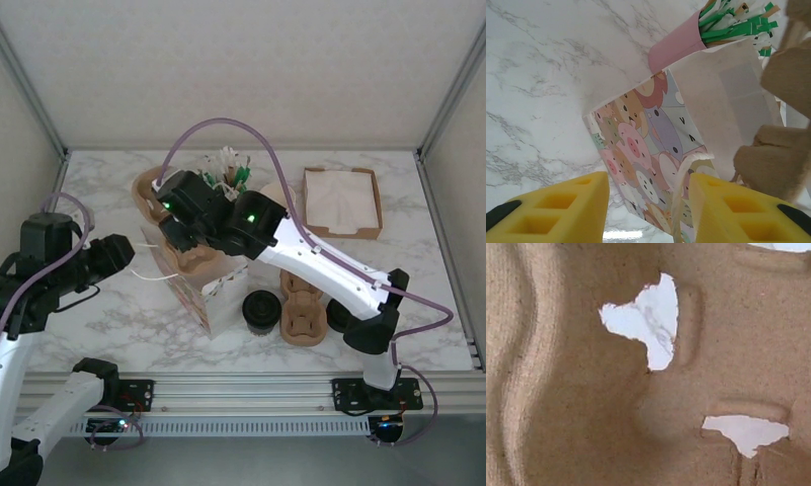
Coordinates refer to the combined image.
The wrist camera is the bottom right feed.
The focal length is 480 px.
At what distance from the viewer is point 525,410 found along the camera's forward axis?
0.087m

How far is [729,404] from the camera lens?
0.371 feet

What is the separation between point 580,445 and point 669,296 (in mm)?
441

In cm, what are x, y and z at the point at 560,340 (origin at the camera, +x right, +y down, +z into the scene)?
(-1.5, -0.4, 8.7)

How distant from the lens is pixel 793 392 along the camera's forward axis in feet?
0.363

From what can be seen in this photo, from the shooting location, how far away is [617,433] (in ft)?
0.348

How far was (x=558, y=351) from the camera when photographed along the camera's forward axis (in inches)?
3.43

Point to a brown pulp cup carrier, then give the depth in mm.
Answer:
(754,377), 112 mm

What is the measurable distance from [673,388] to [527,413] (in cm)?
3.9

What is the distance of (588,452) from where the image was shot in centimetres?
9.9

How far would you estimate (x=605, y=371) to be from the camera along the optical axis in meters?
0.101

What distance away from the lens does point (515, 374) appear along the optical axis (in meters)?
0.086

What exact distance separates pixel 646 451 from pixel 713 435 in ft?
0.054

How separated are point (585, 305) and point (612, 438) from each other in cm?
2.9

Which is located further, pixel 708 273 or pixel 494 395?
pixel 708 273

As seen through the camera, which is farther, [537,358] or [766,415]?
[766,415]

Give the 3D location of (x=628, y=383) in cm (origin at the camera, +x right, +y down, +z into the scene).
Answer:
(-0.4, 0.4, 10.9)
